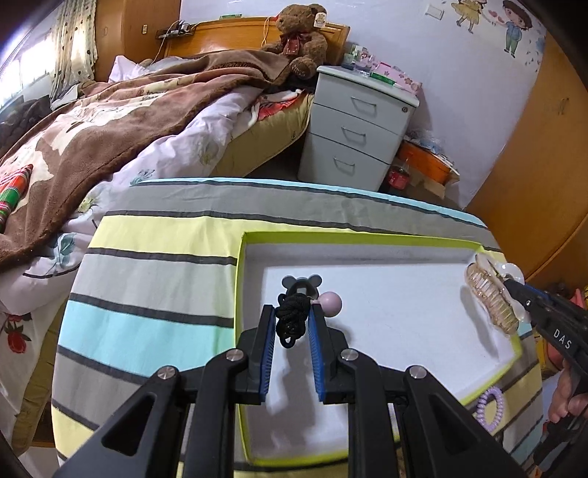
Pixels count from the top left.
Is the spot at (300, 250) in front of the spot at (291, 413), as seen from the camera?
A: Yes
B: No
B
Is the black corded mouse-ear charm at (294, 313) in front of the spot at (247, 151), as seen from the camera?
A: Yes
B: No
A
Is the spot at (463, 164) in front of the spot at (185, 386), as seen from the camera?
A: Yes
B: No
B
Is the spot at (355, 198) in front of the spot at (271, 147), as seen from the camera?
A: Yes
B: No
A
I want to know how far the spot at (355, 198) is from the black corded mouse-ear charm at (294, 313).
A: 85.9 centimetres
B: 39.7 centimetres
C: 18.4 centimetres
C
